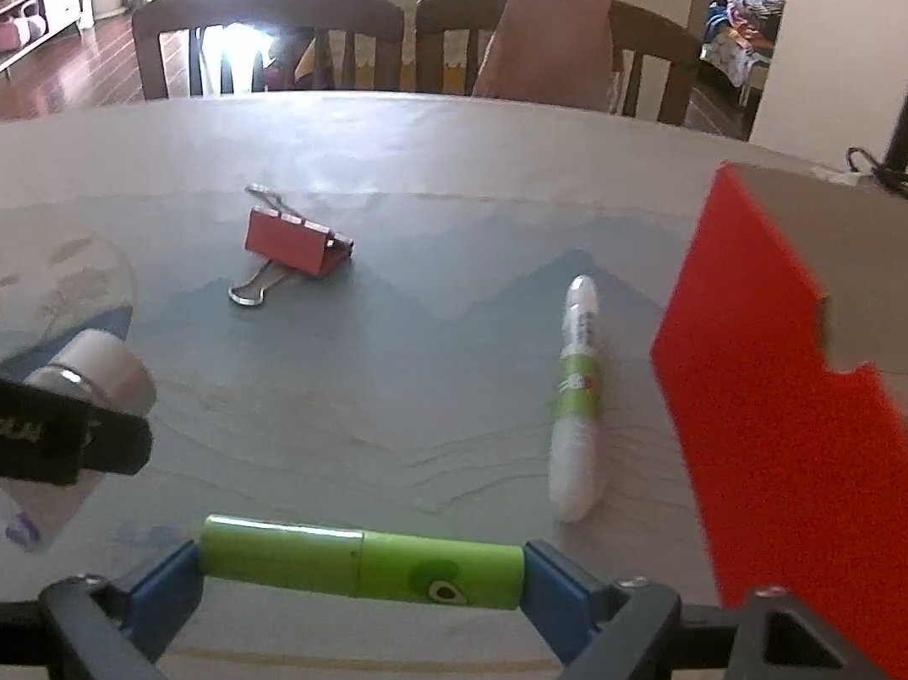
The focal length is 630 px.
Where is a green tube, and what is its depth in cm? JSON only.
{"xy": [293, 557], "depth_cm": 12.5}
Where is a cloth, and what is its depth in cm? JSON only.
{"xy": [552, 53], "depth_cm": 78.9}
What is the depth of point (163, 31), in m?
0.81
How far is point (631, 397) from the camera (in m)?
0.26
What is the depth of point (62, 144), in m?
0.45
